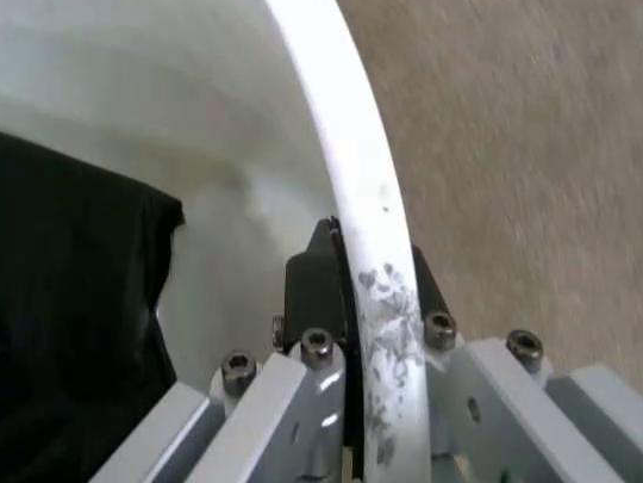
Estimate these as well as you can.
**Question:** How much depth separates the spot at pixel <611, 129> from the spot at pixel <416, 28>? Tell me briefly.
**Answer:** Looks like 55 mm.

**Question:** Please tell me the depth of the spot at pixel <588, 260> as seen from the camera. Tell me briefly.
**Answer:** 354 mm, roughly.

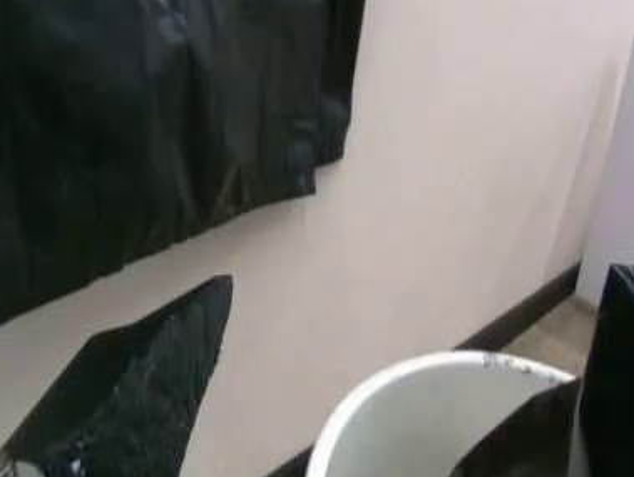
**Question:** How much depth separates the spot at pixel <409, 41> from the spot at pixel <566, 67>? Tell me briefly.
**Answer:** Looks like 277 mm.

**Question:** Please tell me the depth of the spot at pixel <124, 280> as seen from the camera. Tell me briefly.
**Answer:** 434 mm, roughly.

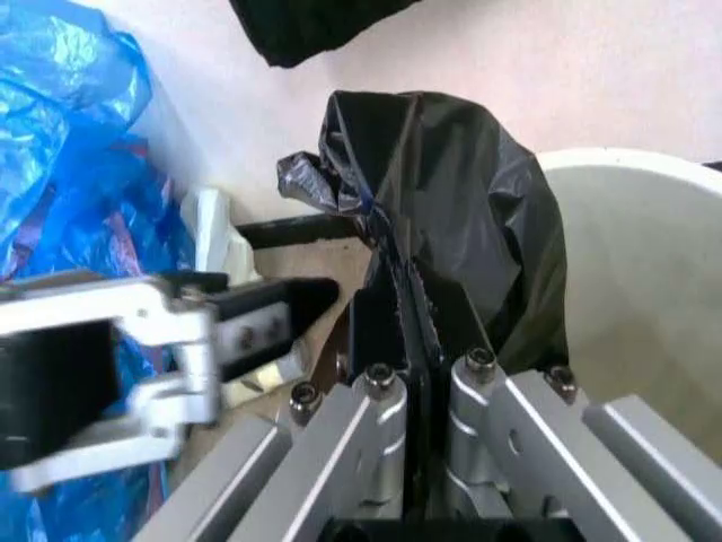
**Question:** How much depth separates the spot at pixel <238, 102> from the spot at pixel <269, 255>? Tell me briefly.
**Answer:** Looks like 204 mm.

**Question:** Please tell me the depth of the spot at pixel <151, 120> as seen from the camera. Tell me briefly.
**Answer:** 570 mm, roughly.

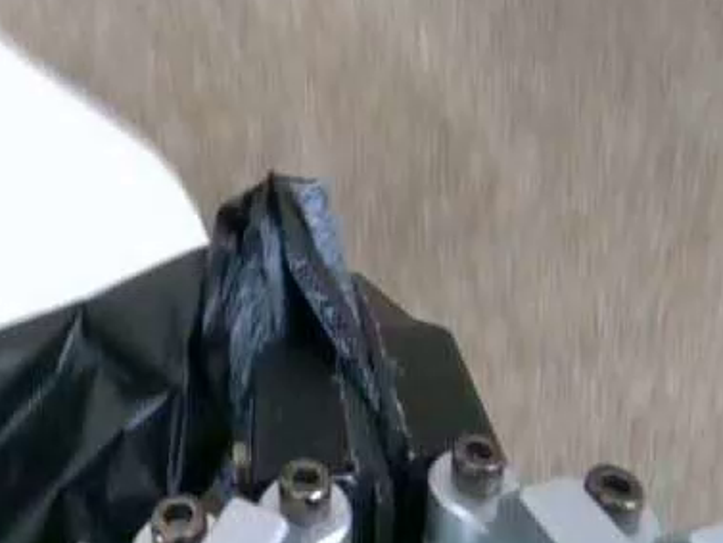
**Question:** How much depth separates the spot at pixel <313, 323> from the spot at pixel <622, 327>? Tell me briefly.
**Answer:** Looks like 187 mm.

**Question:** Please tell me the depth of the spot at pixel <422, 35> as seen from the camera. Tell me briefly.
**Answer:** 330 mm, roughly.

